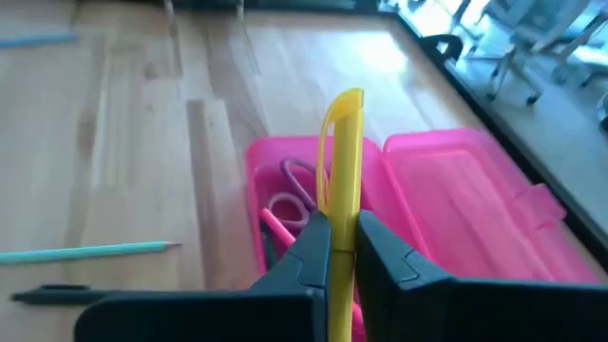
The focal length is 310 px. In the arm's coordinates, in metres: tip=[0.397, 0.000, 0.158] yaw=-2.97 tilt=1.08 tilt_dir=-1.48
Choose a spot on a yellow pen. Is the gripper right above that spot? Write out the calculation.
Yellow pen: pixel (344, 142)
Going straight down, the gripper lands at: (338, 224)
Gap right in the image ≈ -0.003 m
Gap up in the image ≈ 0.015 m
Image right, in the arm's axes = (cos(yaw), sin(yaw)) = (cos(-2.97), sin(-2.97)) = (-0.985, -0.171)
Image up, in the arm's axes = (-sin(yaw), cos(yaw)) = (0.171, -0.985)
Move = gap right * image right + gap up * image up = -0.003 * (-0.985, -0.171) + 0.015 * (0.171, -0.985) = (0.006, -0.014) m
Target = tip + move = (0.397, 0.000) + (0.006, -0.014) = (0.403, -0.014) m
Distance to move = sqrt(0.006^2 + (-0.014)^2) = 0.015 m
Lined up (within 0.02 m)? 0.015 < 0.02, so yes
